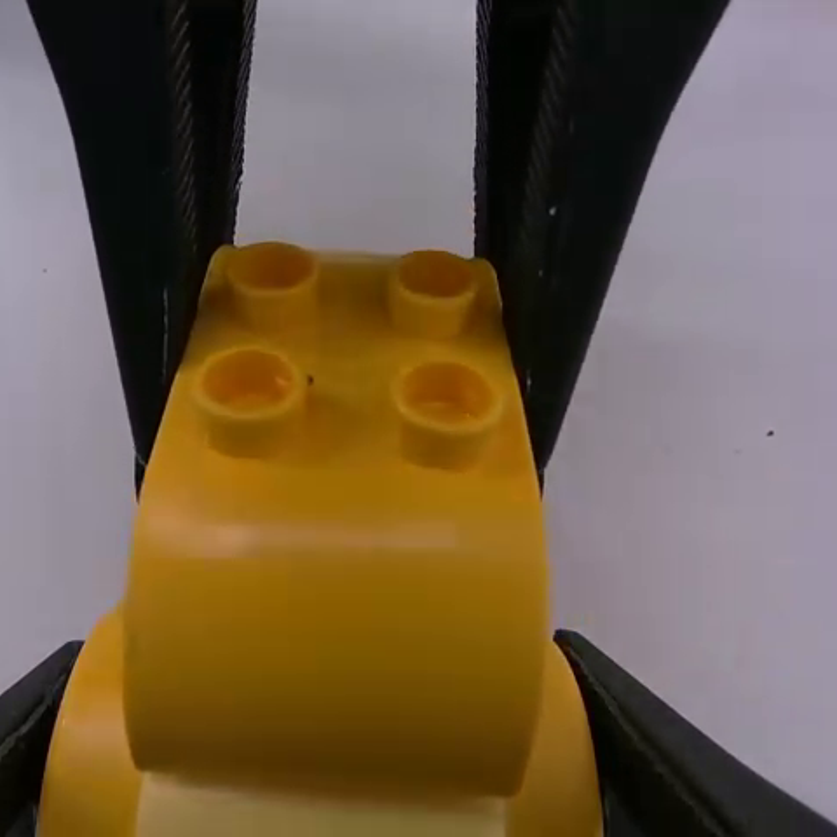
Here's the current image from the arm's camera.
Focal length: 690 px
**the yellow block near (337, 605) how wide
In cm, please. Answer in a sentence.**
To fit around the yellow block near (337, 605), the fingers should spread 3.5 cm.

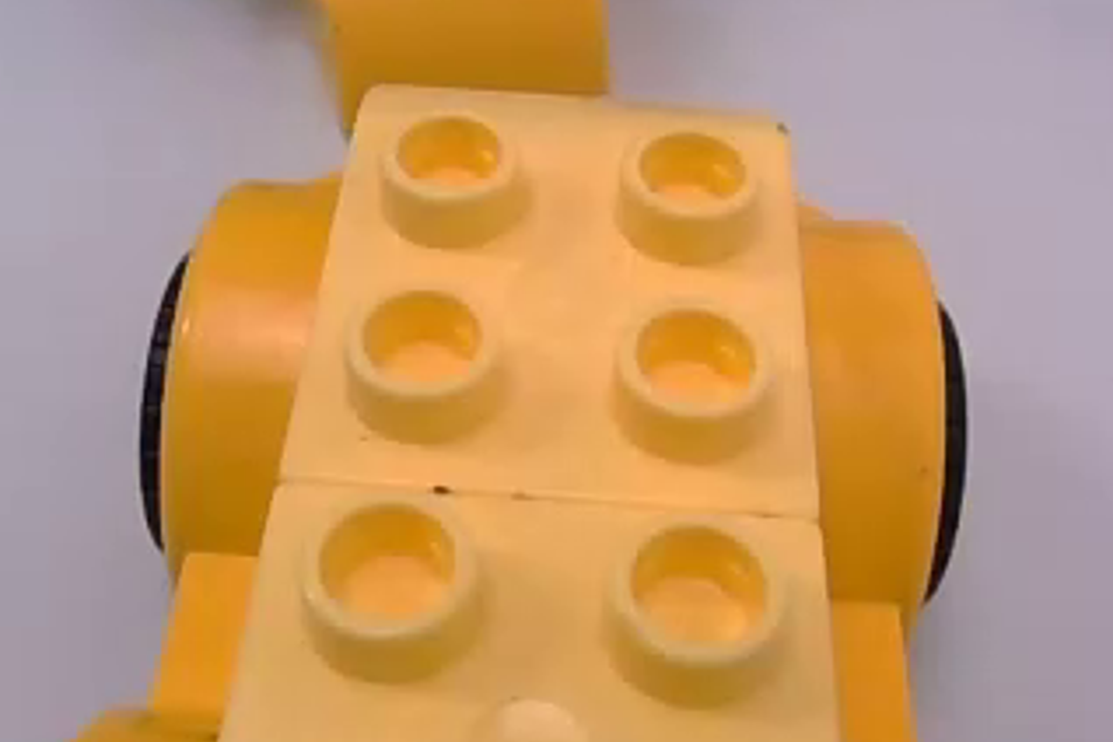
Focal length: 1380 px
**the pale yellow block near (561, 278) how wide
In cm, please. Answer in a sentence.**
To fit around the pale yellow block near (561, 278), the fingers should spread 3.0 cm.

